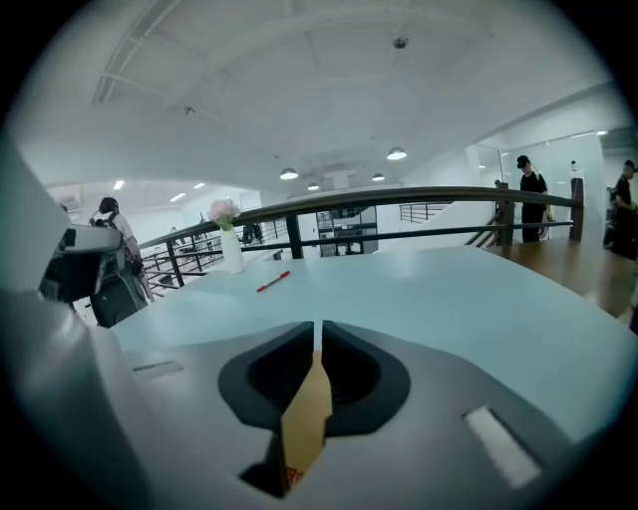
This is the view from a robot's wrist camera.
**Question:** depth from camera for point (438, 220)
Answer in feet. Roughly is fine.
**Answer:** 7

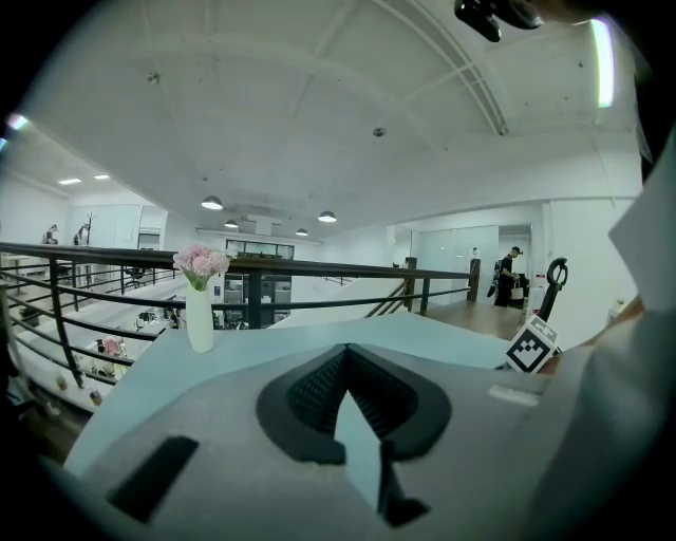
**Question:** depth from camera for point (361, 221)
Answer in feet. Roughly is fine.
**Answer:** 16

